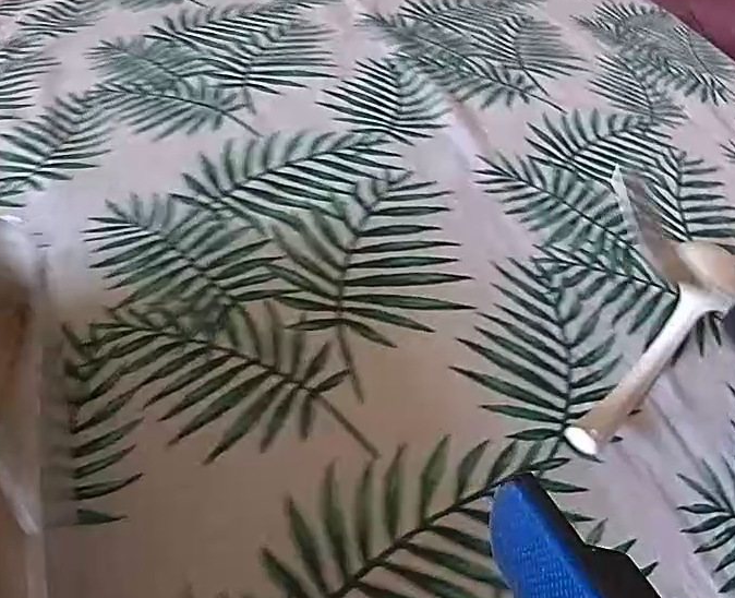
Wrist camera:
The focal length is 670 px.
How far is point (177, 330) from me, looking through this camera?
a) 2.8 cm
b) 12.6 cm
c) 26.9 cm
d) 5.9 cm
c)
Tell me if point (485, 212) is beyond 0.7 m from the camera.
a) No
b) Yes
a)
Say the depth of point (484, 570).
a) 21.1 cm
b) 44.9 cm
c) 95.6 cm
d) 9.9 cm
a)
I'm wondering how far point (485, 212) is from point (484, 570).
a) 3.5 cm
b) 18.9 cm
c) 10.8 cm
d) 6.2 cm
b)
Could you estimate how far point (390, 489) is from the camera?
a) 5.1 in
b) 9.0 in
b)
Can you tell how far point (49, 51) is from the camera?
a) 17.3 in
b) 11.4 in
a)
